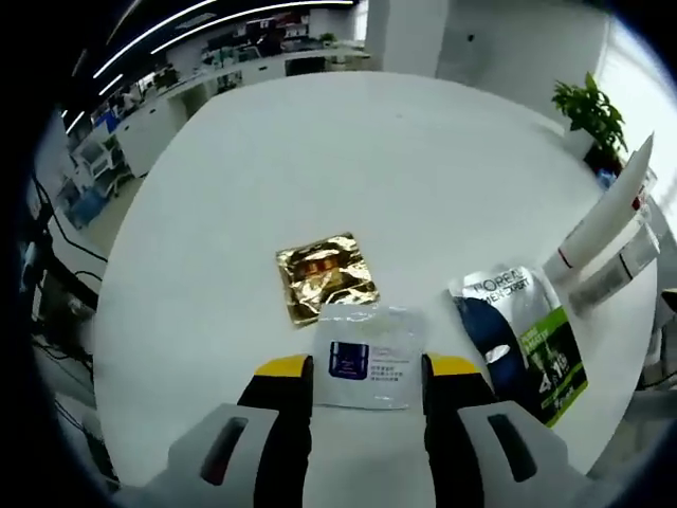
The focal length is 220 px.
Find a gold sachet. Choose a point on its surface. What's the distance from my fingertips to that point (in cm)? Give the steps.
Where the fingertips would meet: at (356, 347), depth: about 12.4 cm
Gold sachet: at (323, 272), depth: about 16.3 cm
Forward = object depth - fingertip depth = 16.3 - 12.4 = 3.9 cm
Right of the fingertips: about -2.5 cm
Down from the fingertips: about -4.2 cm
Total distance = sqrt(forward^2 + right^2 + down^2) = sqrt(3.9^2 + (-2.5)^2 + (-4.2)^2) = 6.3 cm
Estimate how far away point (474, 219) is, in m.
0.206
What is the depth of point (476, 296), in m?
0.155
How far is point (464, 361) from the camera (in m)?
0.089
